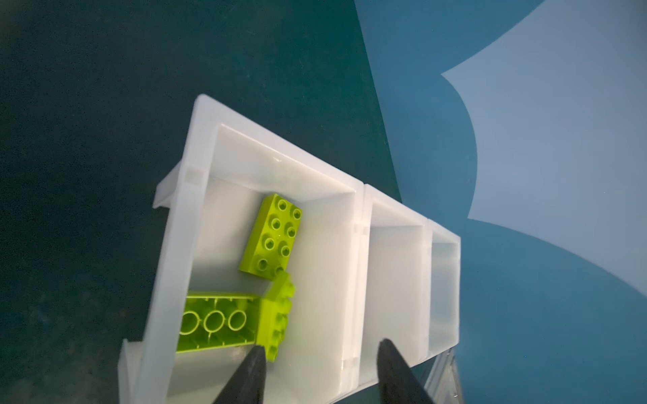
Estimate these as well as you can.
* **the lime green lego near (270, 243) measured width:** 3 cm
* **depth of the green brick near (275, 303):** 16 cm
